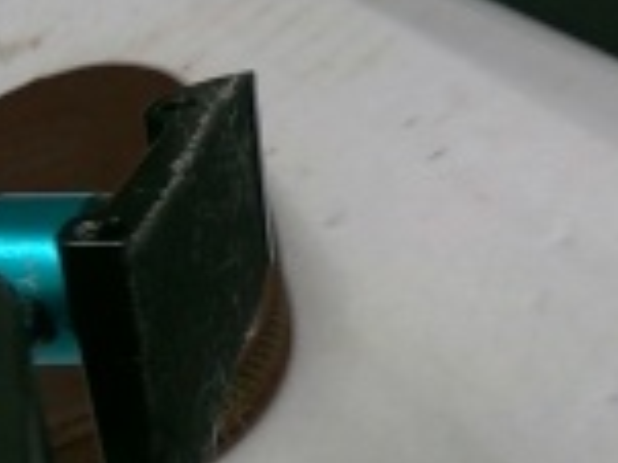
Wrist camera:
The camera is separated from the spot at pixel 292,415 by 18.8 centimeters.
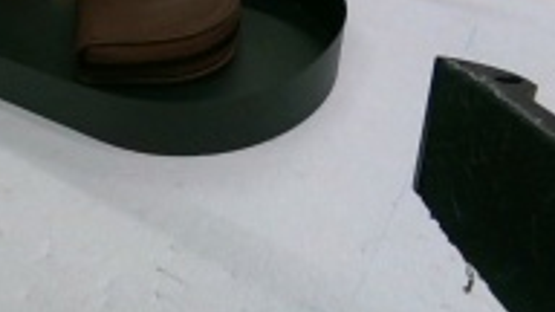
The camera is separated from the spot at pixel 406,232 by 25.0 centimeters.
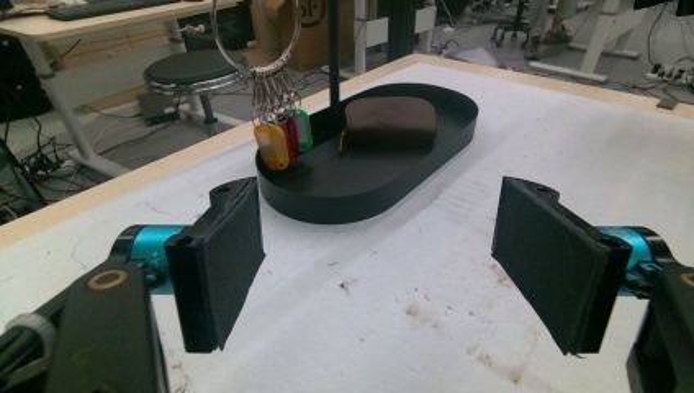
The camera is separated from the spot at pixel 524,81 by 60.0 centimeters.
